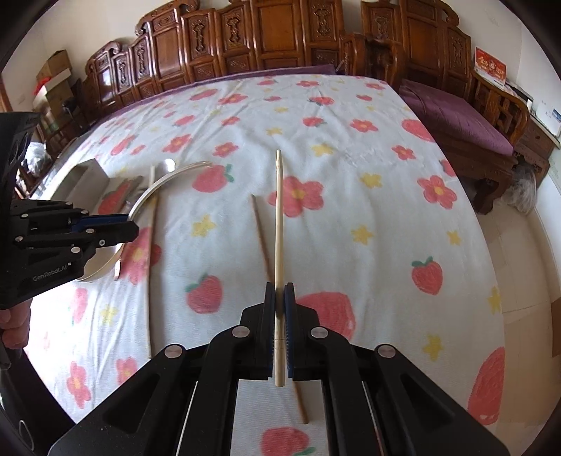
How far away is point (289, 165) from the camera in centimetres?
24.2

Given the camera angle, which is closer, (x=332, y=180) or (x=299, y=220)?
(x=299, y=220)

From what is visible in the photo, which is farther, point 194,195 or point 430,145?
point 430,145

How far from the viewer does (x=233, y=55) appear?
2.875 ft

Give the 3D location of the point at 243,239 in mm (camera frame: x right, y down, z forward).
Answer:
(-32, 2, 192)

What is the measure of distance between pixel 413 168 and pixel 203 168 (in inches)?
10.68

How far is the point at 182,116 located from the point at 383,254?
46.5 centimetres

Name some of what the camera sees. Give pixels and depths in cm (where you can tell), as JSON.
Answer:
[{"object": "brown chopstick", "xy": [261, 239], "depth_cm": 19.0}, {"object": "flowered table", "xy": [351, 147], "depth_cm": 25.4}, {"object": "pale chopstick", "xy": [279, 225]}]

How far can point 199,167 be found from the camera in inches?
10.31

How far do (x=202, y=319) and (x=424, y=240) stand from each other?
208 mm

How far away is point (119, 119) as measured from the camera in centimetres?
53.9

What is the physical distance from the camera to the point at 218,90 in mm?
459

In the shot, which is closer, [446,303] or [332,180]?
[446,303]

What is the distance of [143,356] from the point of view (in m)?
0.137

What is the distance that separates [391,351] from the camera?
65 mm

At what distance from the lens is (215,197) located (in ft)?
0.742

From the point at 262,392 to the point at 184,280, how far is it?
0.373 ft

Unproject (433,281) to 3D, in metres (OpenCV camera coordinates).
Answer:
(0.133, 0.038, 0.149)
